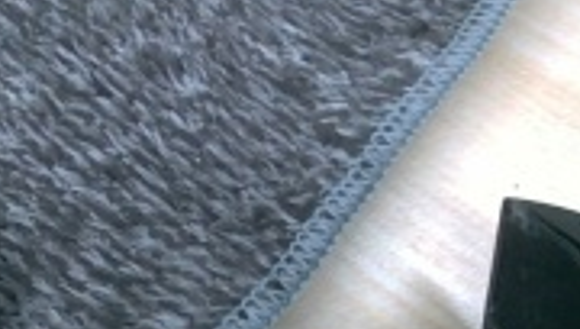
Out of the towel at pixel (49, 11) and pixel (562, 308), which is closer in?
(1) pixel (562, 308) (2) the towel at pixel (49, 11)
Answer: (1)
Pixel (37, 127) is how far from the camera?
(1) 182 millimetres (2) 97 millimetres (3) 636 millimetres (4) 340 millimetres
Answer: (2)
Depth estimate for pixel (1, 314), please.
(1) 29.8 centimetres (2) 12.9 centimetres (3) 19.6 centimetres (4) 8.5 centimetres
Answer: (4)
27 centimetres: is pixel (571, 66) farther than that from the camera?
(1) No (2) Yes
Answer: (1)
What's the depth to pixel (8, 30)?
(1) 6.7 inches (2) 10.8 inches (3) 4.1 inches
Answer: (3)
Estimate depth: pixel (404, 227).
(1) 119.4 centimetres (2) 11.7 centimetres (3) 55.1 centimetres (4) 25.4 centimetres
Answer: (2)
